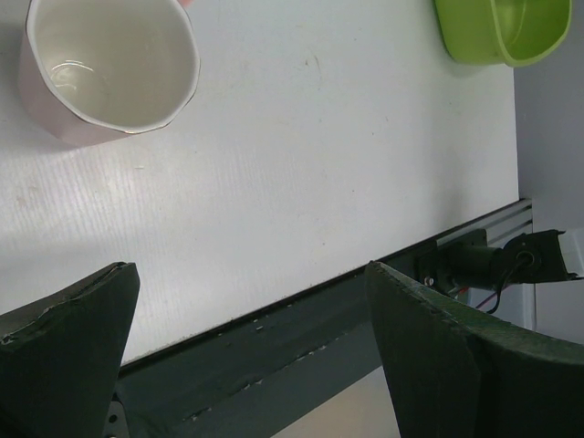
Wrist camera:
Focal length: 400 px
left or right of the jaws: the mug
Format: JSON
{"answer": "left"}

What advance is still needed to bring the fingertips level with the mug in mm? Format: JSON
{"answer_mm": 175}

